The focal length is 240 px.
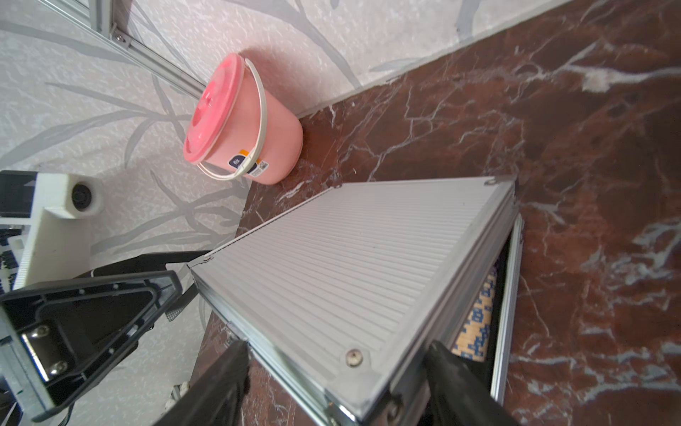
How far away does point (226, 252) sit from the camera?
0.22m

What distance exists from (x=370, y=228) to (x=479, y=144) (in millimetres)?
191

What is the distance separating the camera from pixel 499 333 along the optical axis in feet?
0.61

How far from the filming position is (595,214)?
19.3 centimetres

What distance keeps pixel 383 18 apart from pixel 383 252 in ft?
1.21

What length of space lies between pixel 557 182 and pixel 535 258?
6.8cm

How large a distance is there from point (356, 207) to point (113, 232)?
62.8 centimetres

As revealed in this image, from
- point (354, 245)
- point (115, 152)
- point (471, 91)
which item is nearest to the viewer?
point (354, 245)

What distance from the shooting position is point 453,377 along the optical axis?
0.239 feet

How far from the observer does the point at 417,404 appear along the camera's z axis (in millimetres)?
89

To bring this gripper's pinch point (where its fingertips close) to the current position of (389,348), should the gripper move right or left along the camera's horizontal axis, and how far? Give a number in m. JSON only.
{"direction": "right", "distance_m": 0.020}

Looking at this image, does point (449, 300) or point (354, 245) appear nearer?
point (449, 300)

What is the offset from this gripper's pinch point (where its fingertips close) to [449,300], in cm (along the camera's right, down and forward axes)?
(5.1, -1.5, 1.1)

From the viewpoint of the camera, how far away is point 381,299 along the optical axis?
10.9 cm

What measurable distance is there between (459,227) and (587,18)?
274 mm

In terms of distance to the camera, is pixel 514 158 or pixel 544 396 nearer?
pixel 544 396

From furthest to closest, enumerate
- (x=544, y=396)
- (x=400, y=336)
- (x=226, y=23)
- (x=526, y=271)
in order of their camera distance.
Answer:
(x=226, y=23), (x=526, y=271), (x=544, y=396), (x=400, y=336)

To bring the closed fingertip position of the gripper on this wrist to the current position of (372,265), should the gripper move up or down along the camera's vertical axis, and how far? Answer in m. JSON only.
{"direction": "up", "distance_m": 0.024}

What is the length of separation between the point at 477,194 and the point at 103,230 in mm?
731

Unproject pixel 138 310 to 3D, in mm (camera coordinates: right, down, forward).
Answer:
(-123, 57, 152)

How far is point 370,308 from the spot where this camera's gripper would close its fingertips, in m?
0.02

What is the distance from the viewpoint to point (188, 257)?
23.7 cm

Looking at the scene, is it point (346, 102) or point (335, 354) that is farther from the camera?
point (346, 102)

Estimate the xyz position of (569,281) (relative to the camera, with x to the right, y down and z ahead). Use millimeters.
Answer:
(191, 51, 192)

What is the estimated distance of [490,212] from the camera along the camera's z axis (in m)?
0.15

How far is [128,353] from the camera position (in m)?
0.16

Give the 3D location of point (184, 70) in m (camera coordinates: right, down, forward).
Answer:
(-0.370, -0.337, 0.598)
